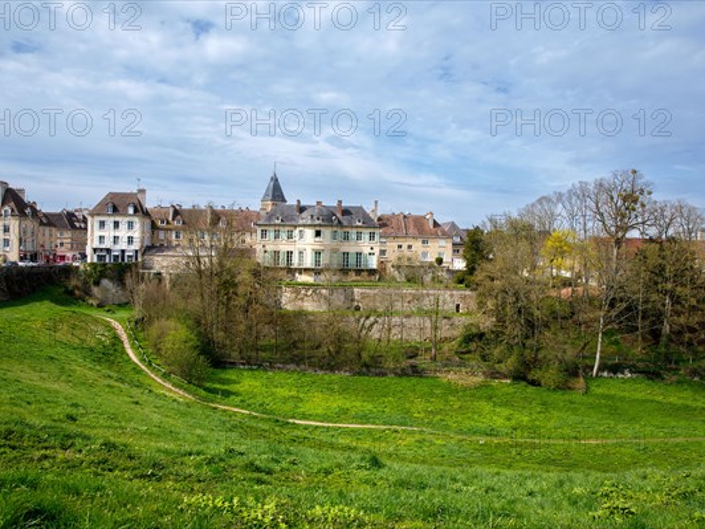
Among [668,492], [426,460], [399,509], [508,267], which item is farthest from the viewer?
[508,267]

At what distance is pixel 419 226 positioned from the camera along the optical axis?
72.5 meters

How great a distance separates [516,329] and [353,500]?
27.7 m

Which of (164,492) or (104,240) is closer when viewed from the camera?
(164,492)

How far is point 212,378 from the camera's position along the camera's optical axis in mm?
29932

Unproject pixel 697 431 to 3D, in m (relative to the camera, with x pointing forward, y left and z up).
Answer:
(23.17, -15.52, -7.51)

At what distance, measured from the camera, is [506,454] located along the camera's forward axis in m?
18.7

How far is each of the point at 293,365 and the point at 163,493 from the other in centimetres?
2705

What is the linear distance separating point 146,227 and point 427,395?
45.4m

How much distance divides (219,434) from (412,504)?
9381 millimetres

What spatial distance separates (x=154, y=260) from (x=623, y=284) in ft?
153

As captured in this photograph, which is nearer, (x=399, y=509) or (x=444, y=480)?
(x=399, y=509)

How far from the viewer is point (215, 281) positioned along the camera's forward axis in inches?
1368

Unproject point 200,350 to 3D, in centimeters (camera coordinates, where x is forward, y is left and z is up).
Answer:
(3188, 933, -530)

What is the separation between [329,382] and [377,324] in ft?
32.8

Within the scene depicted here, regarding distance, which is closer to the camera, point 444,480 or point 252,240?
point 444,480

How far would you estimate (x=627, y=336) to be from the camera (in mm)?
38893

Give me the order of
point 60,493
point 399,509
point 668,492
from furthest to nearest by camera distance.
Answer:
point 668,492 → point 399,509 → point 60,493

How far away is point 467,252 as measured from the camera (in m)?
50.8

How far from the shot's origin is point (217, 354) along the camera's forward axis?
111 ft

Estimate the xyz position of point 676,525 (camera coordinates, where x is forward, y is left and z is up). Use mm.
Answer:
(7553, -4747, -3825)

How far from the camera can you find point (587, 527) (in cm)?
736

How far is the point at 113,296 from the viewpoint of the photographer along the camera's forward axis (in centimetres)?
4952
